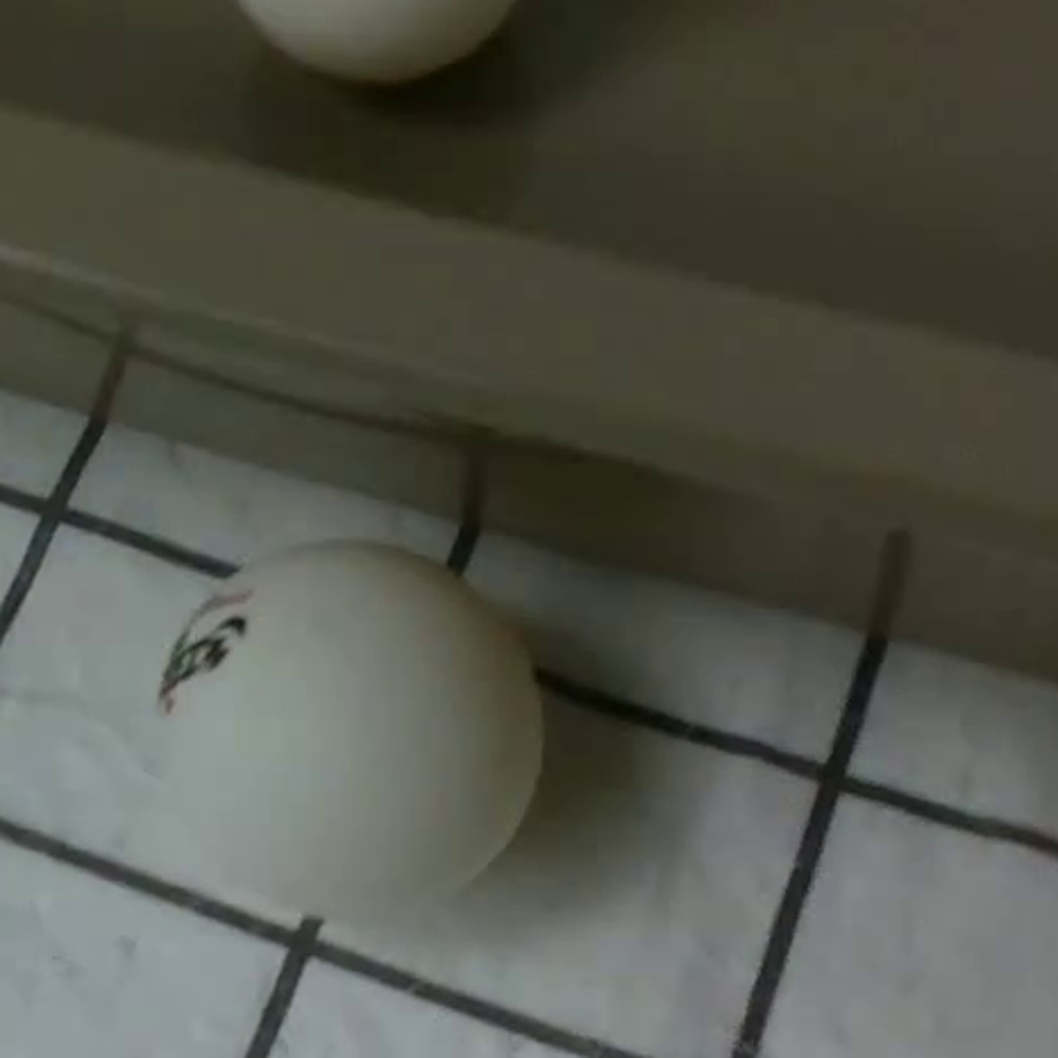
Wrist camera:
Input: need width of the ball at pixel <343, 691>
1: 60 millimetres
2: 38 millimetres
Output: 2
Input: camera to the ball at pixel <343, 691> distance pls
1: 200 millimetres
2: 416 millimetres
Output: 1
